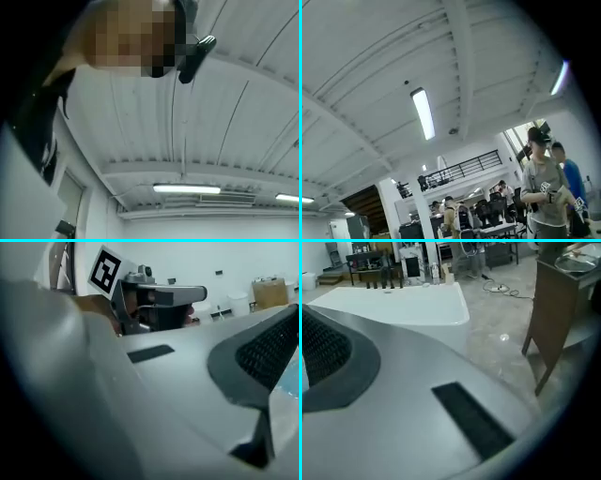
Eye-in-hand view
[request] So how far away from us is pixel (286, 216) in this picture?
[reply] 16 feet
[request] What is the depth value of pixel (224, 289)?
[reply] 10 feet
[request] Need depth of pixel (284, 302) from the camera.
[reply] 11 feet
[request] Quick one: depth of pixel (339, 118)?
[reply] 5 feet
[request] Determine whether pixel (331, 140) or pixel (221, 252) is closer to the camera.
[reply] Pixel (331, 140)
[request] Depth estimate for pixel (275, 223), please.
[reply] 15 feet
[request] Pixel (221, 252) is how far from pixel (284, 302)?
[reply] 7 feet
